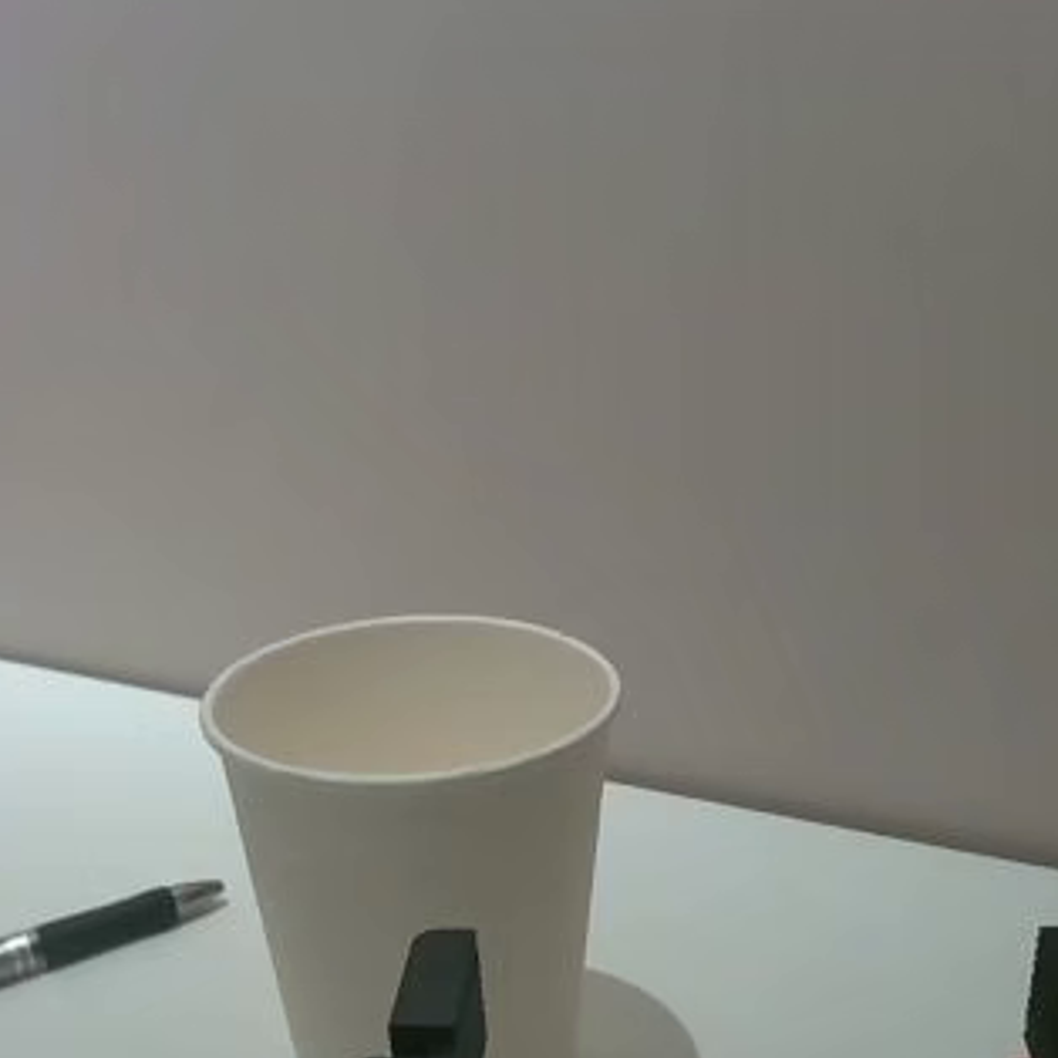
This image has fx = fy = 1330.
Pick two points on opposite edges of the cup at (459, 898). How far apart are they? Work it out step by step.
Real span: about 7.4 cm
Endpoints: (251, 873), (589, 914)
Span in the image = sqrt((589 - 251)^2 + (914 - 873)^2) = 340 px
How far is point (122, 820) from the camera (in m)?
0.46
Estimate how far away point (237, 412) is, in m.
0.49
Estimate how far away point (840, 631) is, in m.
0.44
